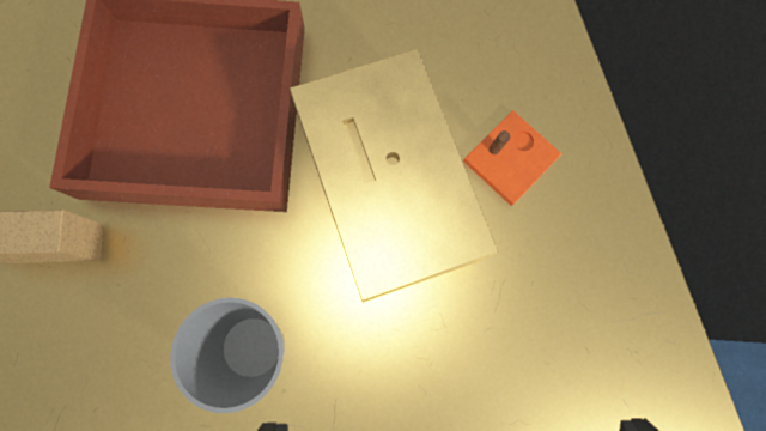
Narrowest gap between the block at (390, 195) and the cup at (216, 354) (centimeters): 6 centimetres
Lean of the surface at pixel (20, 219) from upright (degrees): 90°
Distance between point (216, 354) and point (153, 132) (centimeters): 19 centimetres
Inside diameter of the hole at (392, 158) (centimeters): 1 centimetre
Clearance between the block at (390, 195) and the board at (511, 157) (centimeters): 2 centimetres
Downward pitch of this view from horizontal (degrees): 78°
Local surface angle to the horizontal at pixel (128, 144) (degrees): 0°
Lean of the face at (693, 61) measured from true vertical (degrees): 0°
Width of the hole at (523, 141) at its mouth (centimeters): 2 centimetres
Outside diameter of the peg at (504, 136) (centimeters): 1 centimetre
